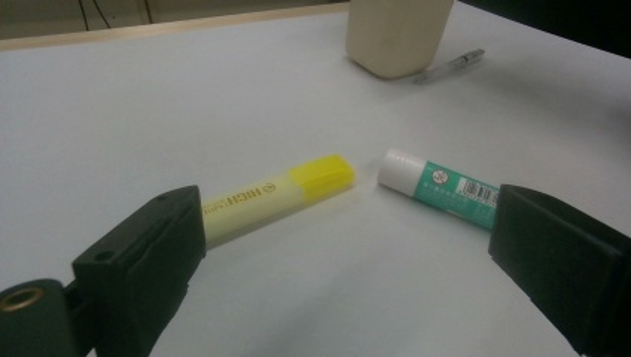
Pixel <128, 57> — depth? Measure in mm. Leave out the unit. 326
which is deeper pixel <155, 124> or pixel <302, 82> pixel <302, 82>
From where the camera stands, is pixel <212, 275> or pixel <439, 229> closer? pixel <212, 275>
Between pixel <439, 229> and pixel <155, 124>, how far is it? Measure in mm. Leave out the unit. 220
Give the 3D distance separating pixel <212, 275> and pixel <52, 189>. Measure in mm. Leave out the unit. 119
